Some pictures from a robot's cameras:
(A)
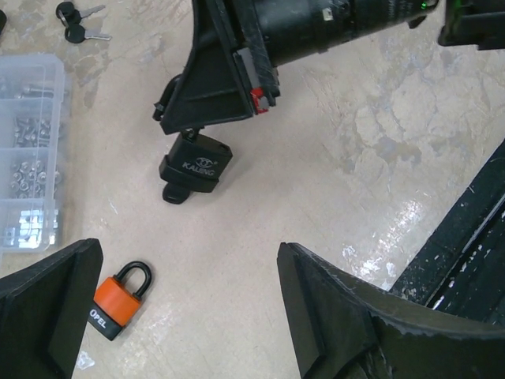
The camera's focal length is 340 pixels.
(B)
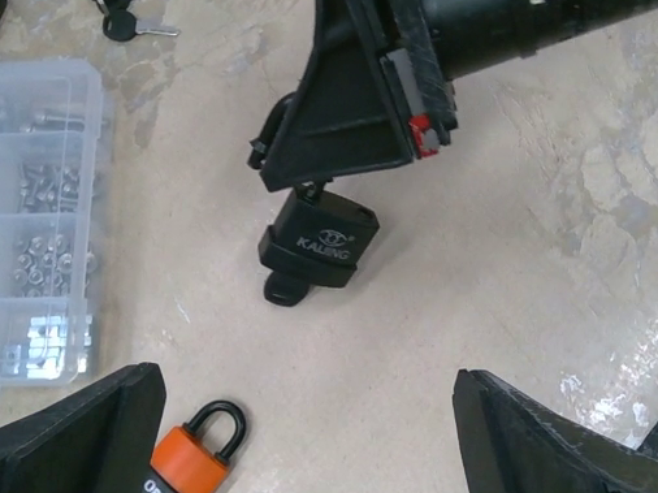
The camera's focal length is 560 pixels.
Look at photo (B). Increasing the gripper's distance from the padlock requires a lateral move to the right.
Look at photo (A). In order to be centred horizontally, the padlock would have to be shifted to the right.
